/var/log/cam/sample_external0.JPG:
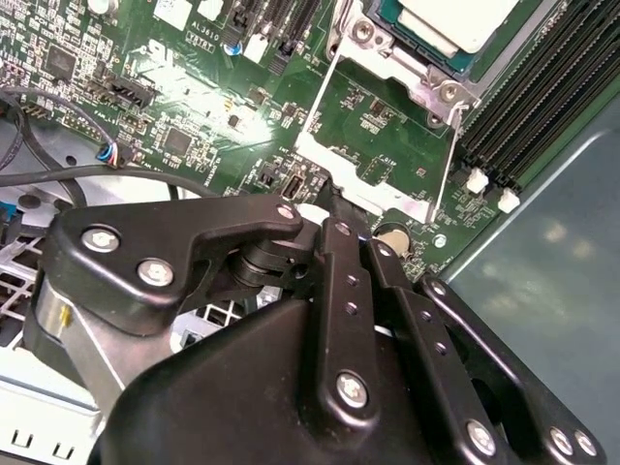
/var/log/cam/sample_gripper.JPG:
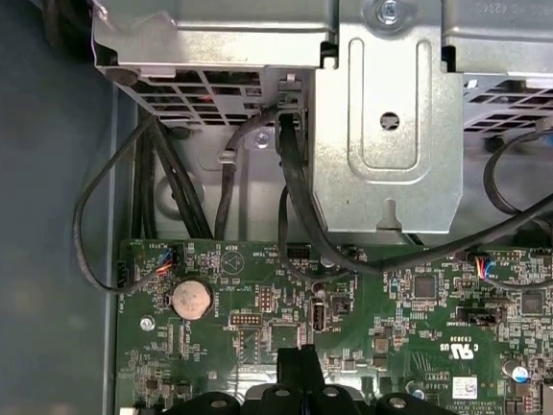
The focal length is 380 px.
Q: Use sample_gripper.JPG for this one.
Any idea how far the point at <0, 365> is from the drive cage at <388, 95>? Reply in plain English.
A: The 3D distance between the point at <0, 365> and the drive cage at <388, 95> comes to 15 cm.
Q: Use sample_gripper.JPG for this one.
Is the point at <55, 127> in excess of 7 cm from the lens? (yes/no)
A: yes
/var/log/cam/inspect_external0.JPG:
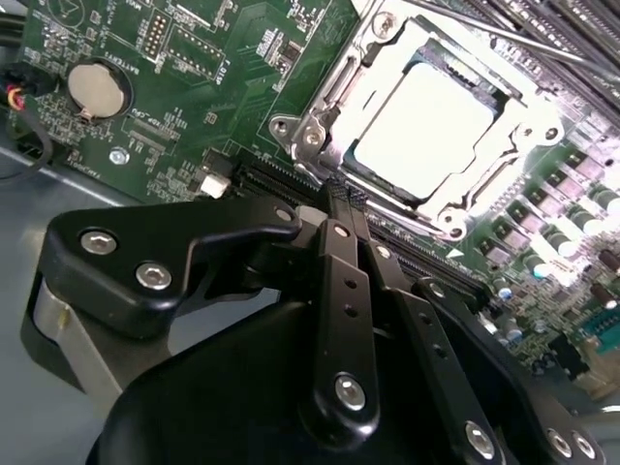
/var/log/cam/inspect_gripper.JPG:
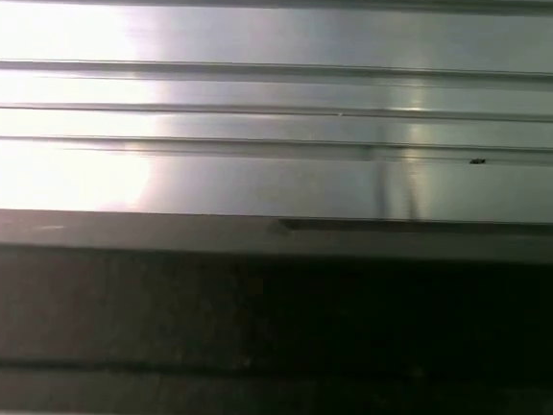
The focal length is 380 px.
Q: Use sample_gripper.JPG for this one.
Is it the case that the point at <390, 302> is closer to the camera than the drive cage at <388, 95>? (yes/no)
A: no
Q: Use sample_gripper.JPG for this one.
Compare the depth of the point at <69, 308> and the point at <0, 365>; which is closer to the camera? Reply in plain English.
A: Comparing the point at <69, 308> and the point at <0, 365>, the smaller distance from the camera belongs to the point at <0, 365>.
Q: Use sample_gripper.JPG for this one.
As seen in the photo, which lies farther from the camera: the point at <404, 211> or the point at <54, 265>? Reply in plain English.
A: Depth comparison of the point at <404, 211> and the point at <54, 265>: the farther is the point at <54, 265>.
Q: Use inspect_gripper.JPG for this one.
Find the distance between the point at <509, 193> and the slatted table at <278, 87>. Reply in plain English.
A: A string stretched from the point at <509, 193> to the slatted table at <278, 87> would measure 14 cm.
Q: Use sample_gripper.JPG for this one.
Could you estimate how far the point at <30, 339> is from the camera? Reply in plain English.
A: Measured from the camera, the point at <30, 339> is 13 cm away.
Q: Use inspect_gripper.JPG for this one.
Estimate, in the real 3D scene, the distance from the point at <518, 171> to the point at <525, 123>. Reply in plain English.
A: The distance from the point at <518, 171> to the point at <525, 123> is 3 cm.
